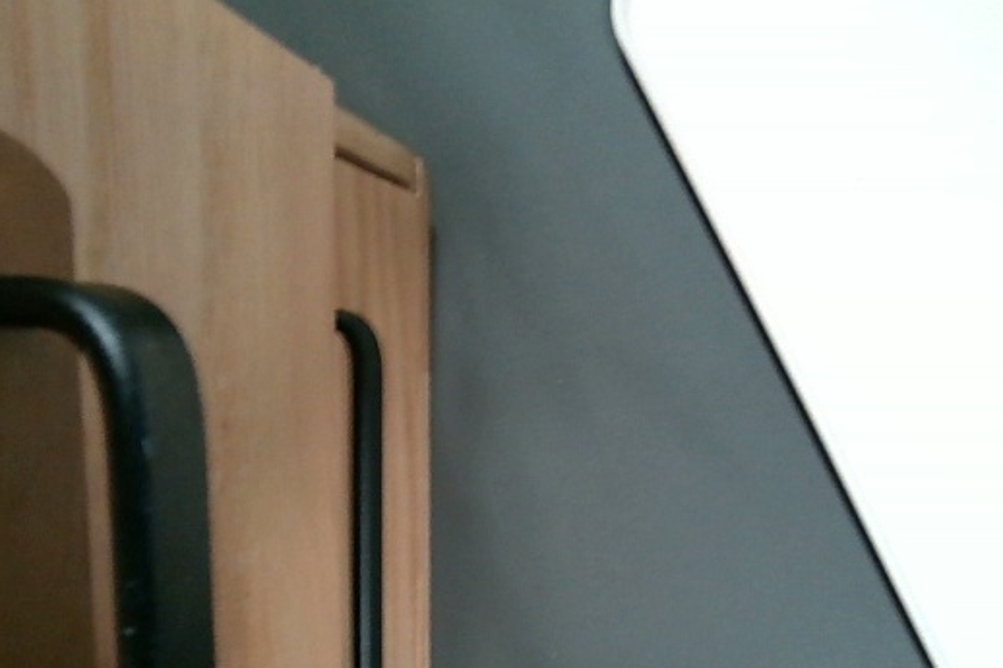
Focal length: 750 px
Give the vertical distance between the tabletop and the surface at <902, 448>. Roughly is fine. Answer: 0 centimetres.
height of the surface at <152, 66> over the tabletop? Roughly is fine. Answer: 23 centimetres.
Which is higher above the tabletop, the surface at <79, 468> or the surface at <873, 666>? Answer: The surface at <79, 468>.
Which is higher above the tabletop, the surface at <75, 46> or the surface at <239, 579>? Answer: The surface at <75, 46>.
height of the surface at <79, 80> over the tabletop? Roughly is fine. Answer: 25 centimetres.
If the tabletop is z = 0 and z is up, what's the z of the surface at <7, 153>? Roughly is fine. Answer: 26 centimetres.
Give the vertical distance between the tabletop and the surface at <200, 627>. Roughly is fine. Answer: 27 centimetres.
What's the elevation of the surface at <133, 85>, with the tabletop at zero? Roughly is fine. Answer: 24 centimetres.
